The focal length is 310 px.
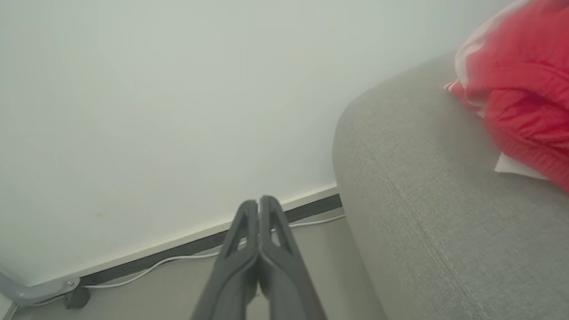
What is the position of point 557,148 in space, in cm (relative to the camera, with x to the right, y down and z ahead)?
(15.8, -0.7, 19.2)

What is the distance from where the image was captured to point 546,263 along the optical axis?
0.194 m

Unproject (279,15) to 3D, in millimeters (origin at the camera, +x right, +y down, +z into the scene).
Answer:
(-9, -243, 522)

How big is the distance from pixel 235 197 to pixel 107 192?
11.54 inches

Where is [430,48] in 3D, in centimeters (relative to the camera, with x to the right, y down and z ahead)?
(26.5, -20.5, 59.4)

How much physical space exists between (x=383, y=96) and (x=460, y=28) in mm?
276

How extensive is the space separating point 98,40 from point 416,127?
0.511m

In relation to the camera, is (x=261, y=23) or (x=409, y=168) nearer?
(x=409, y=168)

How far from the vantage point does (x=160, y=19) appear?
497 mm

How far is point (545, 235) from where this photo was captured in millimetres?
204

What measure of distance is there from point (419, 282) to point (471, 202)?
0.073 m

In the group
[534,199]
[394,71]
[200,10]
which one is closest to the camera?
[534,199]

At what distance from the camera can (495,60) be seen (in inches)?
8.88

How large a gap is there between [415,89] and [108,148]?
0.573m

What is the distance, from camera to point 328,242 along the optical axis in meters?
0.700

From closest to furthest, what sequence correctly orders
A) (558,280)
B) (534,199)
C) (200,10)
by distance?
1. (558,280)
2. (534,199)
3. (200,10)

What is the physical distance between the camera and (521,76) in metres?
0.201

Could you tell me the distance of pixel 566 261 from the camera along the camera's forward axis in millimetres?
189

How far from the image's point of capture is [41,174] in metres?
0.624

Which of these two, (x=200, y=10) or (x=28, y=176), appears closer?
(x=200, y=10)

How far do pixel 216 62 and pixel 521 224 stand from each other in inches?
19.12

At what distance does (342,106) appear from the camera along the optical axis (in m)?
0.639
